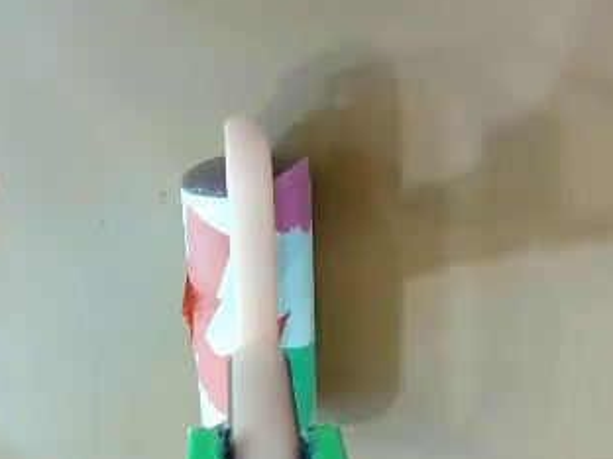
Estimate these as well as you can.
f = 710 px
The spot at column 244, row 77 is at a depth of 10 in.
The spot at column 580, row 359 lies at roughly 8 in from the camera.
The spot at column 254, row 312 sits 7 in from the camera.
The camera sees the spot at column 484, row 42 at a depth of 7 in.
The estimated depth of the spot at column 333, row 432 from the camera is 6 in.
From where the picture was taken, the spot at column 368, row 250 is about 9 in away.
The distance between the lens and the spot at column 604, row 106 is 7 in.
